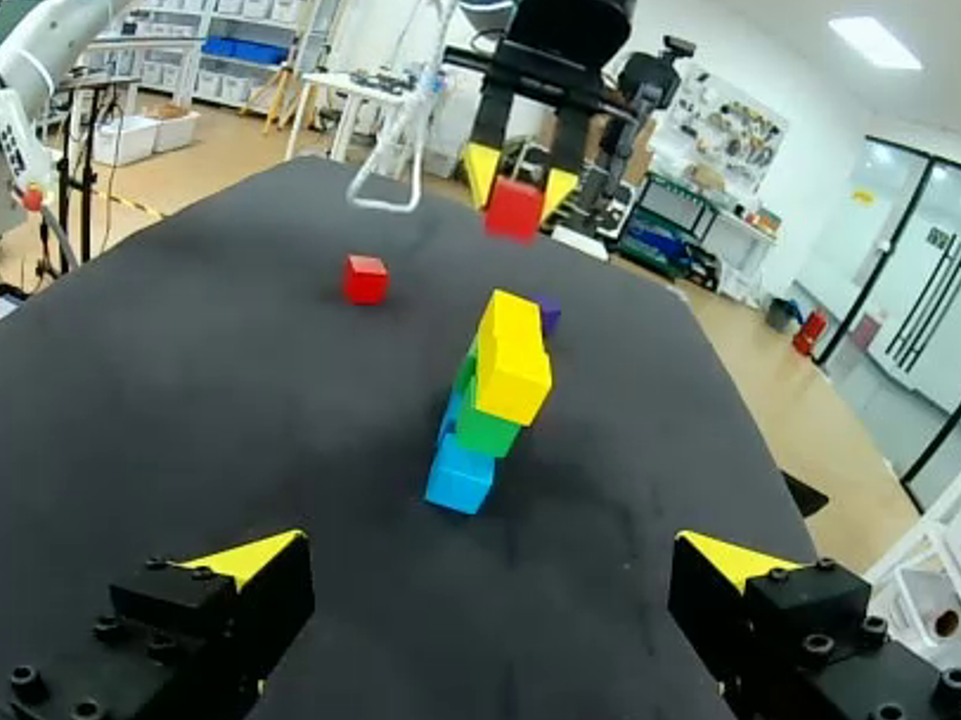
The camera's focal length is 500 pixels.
In image terms, the vertical direction the blue cube at pixel (460, 477) must move to reach the red cube at pixel (365, 280) is up.
the red cube at pixel (365, 280) is the destination; in depth from the camera, the blue cube at pixel (460, 477) goes farther
In image terms, the vertical direction the red cube at pixel (365, 280) must move to reach the green cube at pixel (486, 434) is down.
